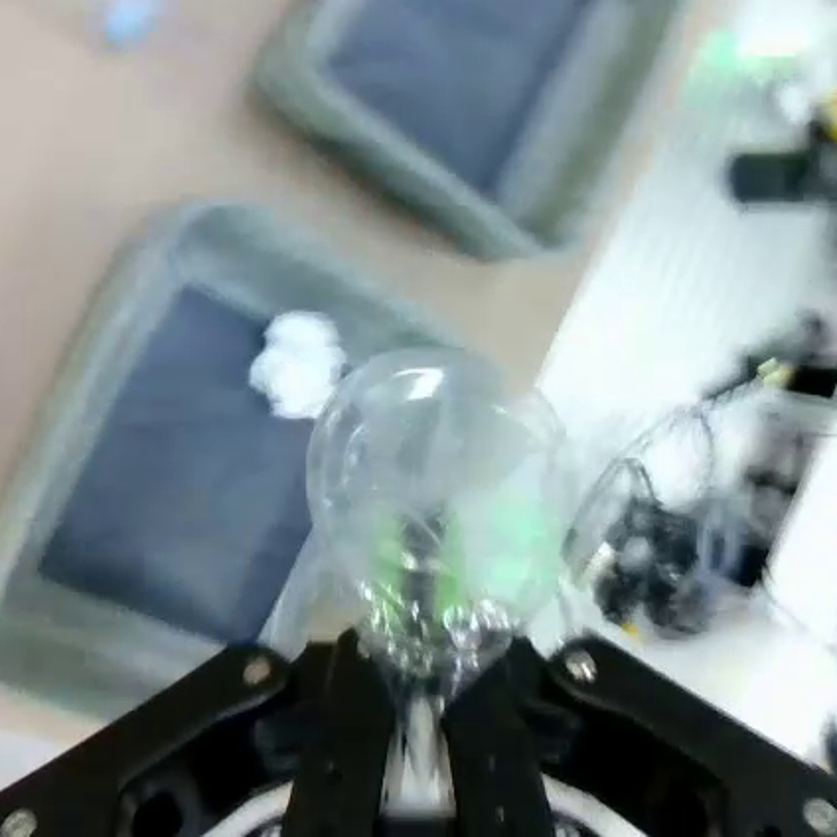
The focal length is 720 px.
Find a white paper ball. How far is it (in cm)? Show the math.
Pixel: (297, 364)
Opposite edges: (269, 409), (328, 316)
Size in the image = √((328 - 269)² + (409 - 316)²) = 110 px
Physical size ≈ 6.7 cm
Depth = focal length · physical size / size in the image = 720 · 6.7 / 110 = 43.9 cm
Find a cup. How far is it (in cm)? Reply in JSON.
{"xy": [429, 472], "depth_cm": 12.1}
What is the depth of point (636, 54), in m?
0.478
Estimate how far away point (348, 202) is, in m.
0.454
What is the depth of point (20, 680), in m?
0.338
